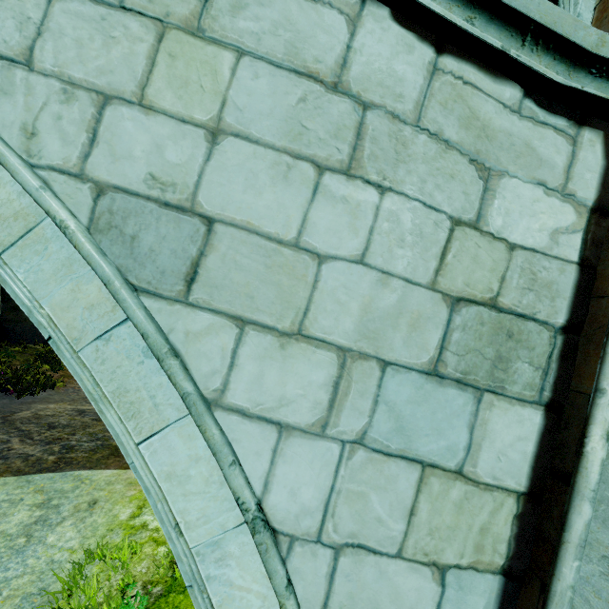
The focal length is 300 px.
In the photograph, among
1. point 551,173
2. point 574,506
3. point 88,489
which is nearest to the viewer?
point 574,506

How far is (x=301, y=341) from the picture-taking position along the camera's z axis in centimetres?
148

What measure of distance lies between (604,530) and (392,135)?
1.88 metres

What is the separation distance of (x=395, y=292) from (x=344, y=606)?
1.52m

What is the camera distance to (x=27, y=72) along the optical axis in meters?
1.43

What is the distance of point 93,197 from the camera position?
4.71ft

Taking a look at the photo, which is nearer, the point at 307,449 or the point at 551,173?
the point at 307,449

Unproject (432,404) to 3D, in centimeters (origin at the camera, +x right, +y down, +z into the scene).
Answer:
(64, 50, 151)

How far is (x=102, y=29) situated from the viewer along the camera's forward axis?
1.46 metres

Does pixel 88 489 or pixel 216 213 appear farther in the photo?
pixel 88 489

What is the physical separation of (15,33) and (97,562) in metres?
6.26

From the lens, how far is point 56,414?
8.88 meters

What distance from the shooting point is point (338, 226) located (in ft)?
4.95

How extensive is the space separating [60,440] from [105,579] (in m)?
4.53

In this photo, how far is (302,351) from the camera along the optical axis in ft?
4.84

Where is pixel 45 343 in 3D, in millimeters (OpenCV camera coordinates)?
(-11290, 1678, 13258)

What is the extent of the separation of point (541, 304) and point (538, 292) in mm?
63

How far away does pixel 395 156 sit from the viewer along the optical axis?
1.55 metres

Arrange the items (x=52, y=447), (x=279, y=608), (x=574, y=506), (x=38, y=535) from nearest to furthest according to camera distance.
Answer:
(x=574, y=506) < (x=279, y=608) < (x=38, y=535) < (x=52, y=447)

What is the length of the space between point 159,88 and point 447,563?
270 centimetres

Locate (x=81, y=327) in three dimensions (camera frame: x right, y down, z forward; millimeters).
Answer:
(-1014, 106, 1384)

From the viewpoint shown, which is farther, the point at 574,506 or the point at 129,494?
the point at 129,494

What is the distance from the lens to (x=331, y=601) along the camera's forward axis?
1.44 meters
